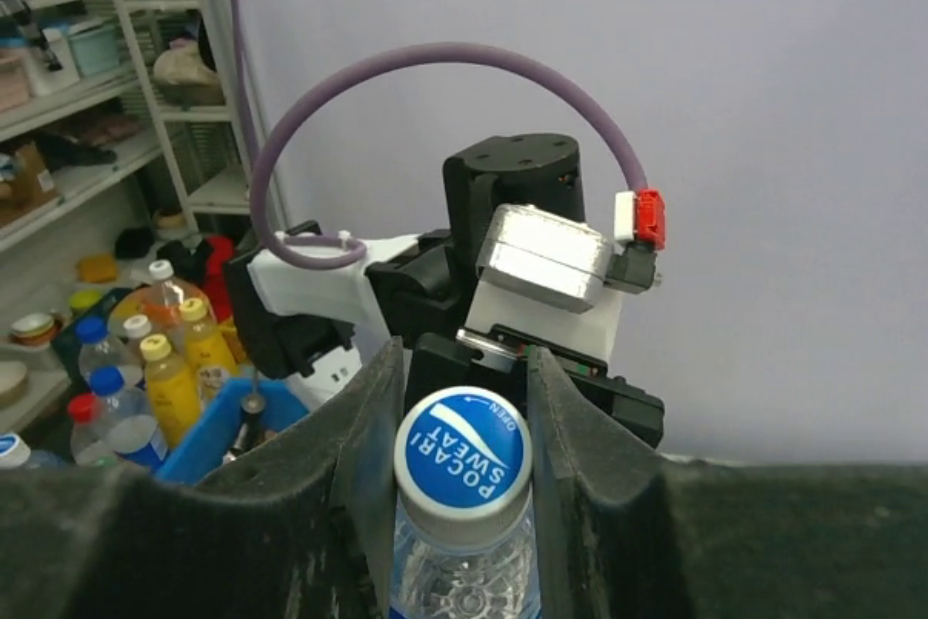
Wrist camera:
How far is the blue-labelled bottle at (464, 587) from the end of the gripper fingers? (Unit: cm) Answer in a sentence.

Right now, the blue-labelled bottle at (464, 587) is 5.2 centimetres from the gripper tips.

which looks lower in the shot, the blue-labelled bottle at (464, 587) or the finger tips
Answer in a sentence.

In the shot, the blue-labelled bottle at (464, 587) appears lower than the finger tips.

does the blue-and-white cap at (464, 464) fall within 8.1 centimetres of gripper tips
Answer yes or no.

yes

